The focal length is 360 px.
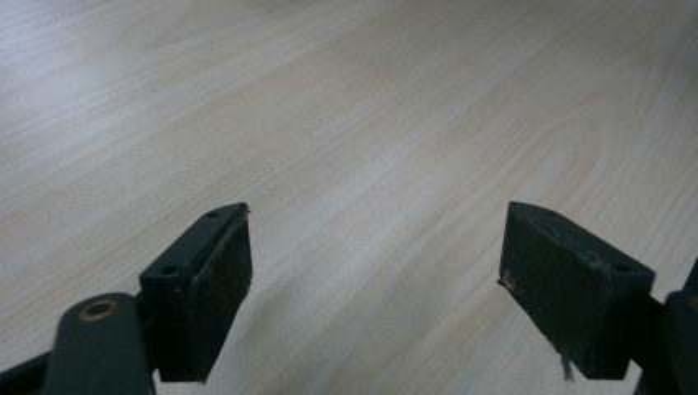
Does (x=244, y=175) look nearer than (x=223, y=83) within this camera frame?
Yes

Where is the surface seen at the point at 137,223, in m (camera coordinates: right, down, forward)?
(-0.077, 0.009, 0.130)

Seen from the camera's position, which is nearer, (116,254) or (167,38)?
(116,254)

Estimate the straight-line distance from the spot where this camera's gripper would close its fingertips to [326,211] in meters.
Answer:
0.03

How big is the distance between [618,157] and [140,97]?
22.6 cm

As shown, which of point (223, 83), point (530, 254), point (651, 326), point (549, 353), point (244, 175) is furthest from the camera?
point (223, 83)

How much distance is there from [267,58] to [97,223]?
0.11m

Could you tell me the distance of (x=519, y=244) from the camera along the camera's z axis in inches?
3.43

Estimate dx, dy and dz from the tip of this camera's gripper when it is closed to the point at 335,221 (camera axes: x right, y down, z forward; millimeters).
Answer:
(-15, 2, 24)

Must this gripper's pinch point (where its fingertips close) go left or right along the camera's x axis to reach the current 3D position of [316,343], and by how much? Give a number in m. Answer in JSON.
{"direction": "left", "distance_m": 0.020}

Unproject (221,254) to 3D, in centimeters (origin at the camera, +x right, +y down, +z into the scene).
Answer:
(-2.7, 1.2, 7.6)

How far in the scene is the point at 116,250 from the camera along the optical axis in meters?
0.12

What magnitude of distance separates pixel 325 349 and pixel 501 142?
0.12 meters

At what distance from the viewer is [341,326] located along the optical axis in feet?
0.39

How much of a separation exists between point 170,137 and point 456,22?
17.8 centimetres

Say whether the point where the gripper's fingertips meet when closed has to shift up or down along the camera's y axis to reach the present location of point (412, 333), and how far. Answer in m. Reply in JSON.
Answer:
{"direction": "down", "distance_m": 0.038}

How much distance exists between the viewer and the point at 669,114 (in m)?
0.19

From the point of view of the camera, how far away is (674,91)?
20.2cm

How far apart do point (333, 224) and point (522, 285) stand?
0.231 feet

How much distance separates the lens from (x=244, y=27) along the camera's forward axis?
0.20m

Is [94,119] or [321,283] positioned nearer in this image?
[321,283]

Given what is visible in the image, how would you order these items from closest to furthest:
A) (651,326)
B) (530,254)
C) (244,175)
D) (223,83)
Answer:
(651,326) < (530,254) < (244,175) < (223,83)

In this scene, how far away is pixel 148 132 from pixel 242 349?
10.1 cm

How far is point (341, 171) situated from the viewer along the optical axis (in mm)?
150

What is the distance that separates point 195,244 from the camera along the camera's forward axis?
73mm

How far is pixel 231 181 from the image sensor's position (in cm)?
14.3

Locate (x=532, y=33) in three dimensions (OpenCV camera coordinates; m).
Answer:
(0.114, -0.102, 0.220)
